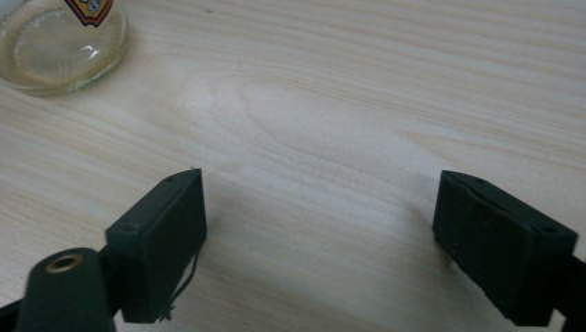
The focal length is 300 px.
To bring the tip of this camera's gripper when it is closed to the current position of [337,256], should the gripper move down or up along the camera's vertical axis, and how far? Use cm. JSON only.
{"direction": "down", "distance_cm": 2.4}

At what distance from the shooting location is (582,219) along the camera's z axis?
105mm

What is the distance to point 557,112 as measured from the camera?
0.405ft

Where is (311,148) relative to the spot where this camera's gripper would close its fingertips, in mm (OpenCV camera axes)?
(-1, -13, 4)

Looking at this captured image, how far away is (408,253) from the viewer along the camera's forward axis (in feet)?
0.327

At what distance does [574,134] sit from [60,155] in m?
0.203

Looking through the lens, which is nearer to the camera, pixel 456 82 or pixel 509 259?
pixel 509 259

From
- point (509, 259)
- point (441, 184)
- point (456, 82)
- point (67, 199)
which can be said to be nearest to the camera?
point (509, 259)

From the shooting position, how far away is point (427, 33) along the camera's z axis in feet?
0.469

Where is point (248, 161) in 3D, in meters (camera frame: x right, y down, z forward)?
(-0.017, -0.002, 0.115)

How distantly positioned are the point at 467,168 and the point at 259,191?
79 millimetres

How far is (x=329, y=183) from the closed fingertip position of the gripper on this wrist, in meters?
0.005

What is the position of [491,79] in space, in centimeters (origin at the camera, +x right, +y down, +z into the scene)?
(8.7, -3.8, 13.1)

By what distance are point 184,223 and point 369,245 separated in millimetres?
60

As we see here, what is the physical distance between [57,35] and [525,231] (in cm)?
19.7

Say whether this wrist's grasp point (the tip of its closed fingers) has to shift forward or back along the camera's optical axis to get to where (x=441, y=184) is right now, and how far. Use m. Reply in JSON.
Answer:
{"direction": "back", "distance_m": 0.028}

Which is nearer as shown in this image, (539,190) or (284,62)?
(539,190)

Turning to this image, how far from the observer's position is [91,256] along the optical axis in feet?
0.181

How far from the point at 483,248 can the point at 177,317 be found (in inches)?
3.43

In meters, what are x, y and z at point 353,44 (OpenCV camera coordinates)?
(0.028, -0.056, 0.140)

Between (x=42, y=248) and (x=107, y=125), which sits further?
(x=107, y=125)

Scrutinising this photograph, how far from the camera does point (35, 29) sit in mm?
146

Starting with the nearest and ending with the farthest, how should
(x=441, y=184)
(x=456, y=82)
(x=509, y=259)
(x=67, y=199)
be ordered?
(x=509, y=259)
(x=441, y=184)
(x=67, y=199)
(x=456, y=82)

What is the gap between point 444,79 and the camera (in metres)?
0.131

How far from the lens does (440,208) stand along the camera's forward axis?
8.5cm

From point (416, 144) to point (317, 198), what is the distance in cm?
4.5

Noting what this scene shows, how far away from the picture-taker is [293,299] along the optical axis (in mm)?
94
